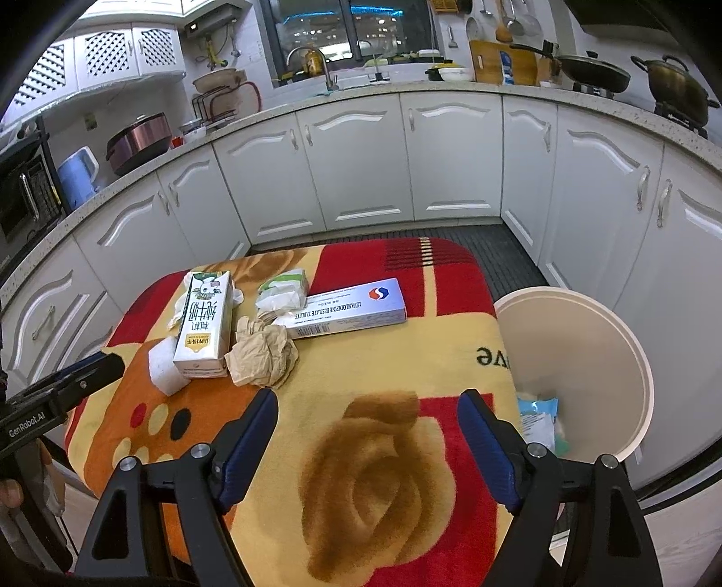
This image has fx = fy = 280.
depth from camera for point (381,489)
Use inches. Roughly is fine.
6 in
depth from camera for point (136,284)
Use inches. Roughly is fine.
27 in
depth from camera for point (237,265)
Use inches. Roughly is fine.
16 in
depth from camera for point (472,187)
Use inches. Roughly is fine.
46 in
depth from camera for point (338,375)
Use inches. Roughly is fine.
9 in
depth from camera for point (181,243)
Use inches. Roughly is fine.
35 in
